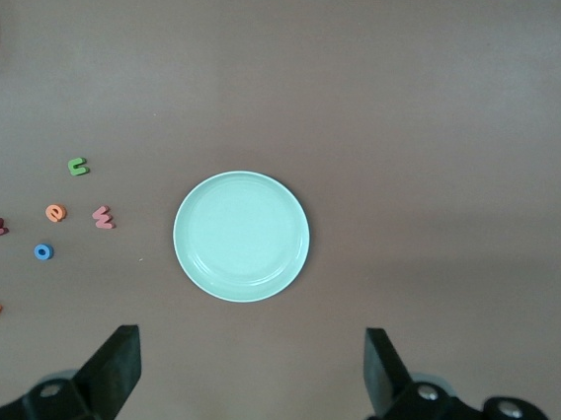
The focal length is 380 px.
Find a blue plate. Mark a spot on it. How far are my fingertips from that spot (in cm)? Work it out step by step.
Where the fingertips would meet: at (255, 336), depth ≈ 16.4 cm
Blue plate: at (240, 228), depth ≈ 57.6 cm
Ahead = object depth - fingertip depth = 57.6 - 16.4 = 41.2 cm
Right of the fingertips ≈ -5.0 cm
Down from the fingertips ≈ -1.4 cm
Total distance = sqrt(ahead^2 + right^2 + down^2) = sqrt(41.2^2 + (-5.0)^2 + (-1.4)^2) = 41.5 cm
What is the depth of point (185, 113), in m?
0.554
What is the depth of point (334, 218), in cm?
57.3
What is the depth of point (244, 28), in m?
0.531
